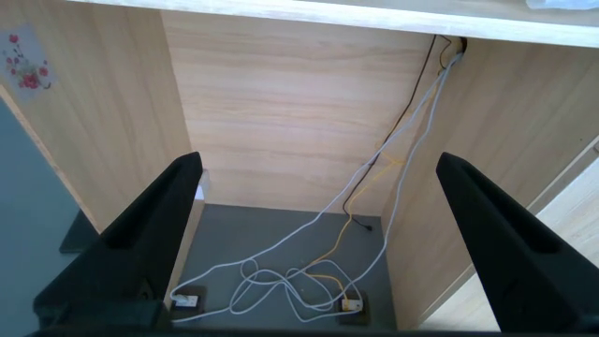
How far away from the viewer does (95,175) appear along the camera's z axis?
0.56 m

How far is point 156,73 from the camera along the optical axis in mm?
737

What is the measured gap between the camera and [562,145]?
0.45 m

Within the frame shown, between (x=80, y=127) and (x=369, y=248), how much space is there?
0.90 metres

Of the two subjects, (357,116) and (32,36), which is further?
(357,116)

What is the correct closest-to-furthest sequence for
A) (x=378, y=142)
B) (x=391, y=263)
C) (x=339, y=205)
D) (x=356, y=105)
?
(x=356, y=105) → (x=378, y=142) → (x=391, y=263) → (x=339, y=205)

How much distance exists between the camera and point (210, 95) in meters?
0.86

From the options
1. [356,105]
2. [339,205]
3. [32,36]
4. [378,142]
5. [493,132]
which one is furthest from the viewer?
[339,205]

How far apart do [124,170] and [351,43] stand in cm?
57.2

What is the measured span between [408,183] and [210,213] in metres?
0.69

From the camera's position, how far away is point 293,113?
891 mm

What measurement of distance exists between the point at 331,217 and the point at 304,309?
335 mm

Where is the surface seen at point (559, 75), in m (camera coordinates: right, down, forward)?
(0.375, -0.147, 0.459)

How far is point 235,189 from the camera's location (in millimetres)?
1135

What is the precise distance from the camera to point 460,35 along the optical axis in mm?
288

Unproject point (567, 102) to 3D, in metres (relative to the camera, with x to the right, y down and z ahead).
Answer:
(0.373, -0.105, 0.443)

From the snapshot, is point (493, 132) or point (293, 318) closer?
point (493, 132)

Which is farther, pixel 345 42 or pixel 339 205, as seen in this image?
pixel 339 205

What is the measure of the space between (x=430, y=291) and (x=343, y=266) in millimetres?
330

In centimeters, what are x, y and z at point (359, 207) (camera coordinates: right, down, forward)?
(22.3, 11.0, 115.2)

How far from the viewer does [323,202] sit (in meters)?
1.16

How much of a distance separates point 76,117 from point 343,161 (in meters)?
0.71

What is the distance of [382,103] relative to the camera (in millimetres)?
852
